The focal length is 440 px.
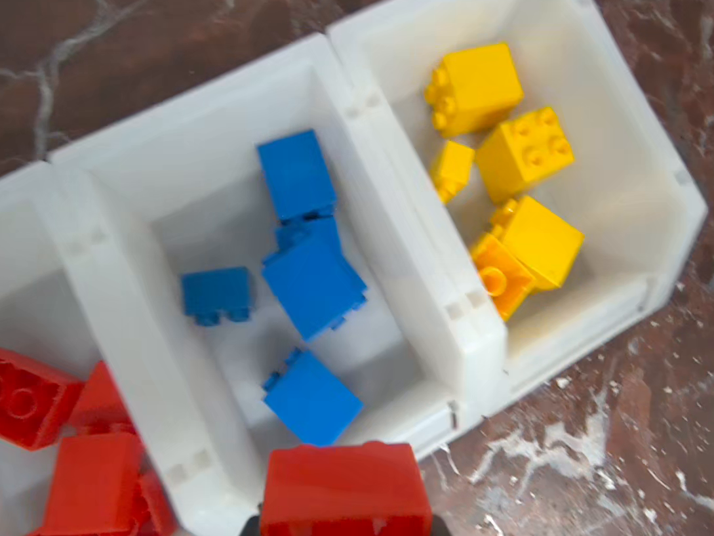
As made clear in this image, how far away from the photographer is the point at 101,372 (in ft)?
0.705

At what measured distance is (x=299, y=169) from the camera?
0.745 ft

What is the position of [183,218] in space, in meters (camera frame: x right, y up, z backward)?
(-0.097, 0.026, -0.246)

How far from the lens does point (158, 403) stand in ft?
0.524

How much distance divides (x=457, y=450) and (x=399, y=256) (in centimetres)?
12.0

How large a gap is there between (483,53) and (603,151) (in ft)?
0.267

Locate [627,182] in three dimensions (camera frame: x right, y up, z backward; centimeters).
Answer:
(13.4, 3.9, -22.4)

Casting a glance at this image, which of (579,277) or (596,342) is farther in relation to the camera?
(579,277)

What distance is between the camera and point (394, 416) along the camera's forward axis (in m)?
0.219

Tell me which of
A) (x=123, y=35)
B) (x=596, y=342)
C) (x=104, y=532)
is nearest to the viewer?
(x=104, y=532)

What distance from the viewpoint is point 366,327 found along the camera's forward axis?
0.822 ft

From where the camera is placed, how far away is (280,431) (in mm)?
234

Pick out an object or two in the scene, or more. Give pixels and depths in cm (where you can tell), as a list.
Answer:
- yellow bin (615, 102): 21.1 cm
- red brick (346, 489)

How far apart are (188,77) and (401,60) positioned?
0.127m

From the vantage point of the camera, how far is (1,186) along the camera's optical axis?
16.5 centimetres

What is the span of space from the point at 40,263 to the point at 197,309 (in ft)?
0.279

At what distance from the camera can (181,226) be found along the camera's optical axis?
245 millimetres

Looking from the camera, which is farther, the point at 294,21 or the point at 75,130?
the point at 294,21
